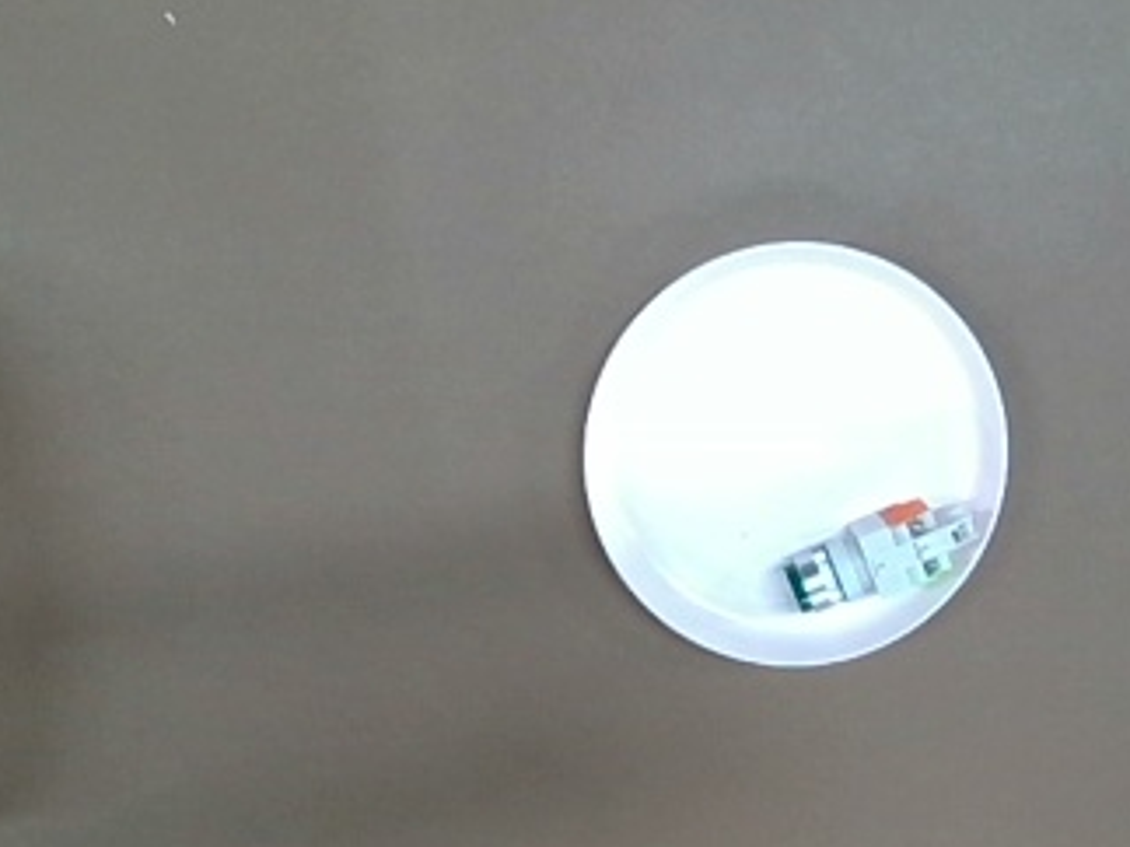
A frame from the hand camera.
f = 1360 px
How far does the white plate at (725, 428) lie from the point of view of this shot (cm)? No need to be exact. 60 cm, roughly.
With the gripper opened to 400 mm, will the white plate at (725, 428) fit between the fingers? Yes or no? yes
